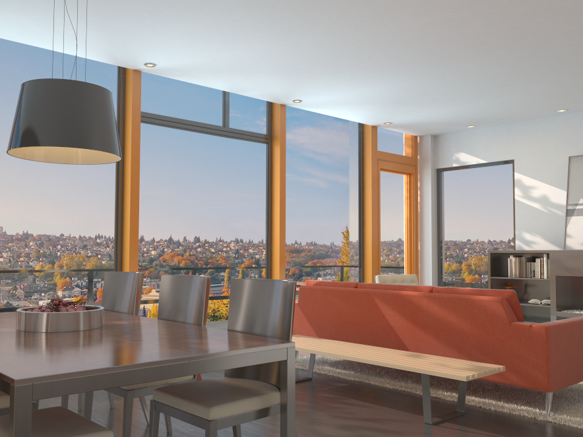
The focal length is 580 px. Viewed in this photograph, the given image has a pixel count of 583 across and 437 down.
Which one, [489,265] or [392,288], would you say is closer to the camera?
[392,288]

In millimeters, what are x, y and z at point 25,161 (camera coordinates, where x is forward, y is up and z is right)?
(5858, 572, -2684)

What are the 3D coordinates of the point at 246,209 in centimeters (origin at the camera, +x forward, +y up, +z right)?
(779, 11, -59)

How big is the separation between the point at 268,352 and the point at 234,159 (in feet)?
17.9

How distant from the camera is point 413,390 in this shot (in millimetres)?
4648

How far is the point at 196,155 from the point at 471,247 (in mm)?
4931

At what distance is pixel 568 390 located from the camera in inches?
180

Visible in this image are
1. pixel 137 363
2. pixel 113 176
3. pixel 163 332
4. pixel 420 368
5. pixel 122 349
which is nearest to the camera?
pixel 137 363

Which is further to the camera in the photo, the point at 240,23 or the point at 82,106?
the point at 240,23

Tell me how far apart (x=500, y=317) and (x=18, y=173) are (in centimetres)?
467

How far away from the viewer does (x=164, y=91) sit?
7.00 metres

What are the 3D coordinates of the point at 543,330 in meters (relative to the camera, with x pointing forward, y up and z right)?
(3.85, -0.73, 1.65)

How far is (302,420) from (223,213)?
4.06 metres

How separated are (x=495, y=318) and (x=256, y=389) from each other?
6.97 ft

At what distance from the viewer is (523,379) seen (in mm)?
4003

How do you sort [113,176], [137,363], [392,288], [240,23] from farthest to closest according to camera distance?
[113,176]
[240,23]
[392,288]
[137,363]

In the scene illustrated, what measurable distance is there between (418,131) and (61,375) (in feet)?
28.4

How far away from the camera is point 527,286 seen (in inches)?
343

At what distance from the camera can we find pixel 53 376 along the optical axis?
6.01ft

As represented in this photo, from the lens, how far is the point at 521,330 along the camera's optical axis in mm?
3954

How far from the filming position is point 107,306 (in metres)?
4.05

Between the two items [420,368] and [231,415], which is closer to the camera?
[231,415]

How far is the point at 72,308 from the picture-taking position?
298 centimetres
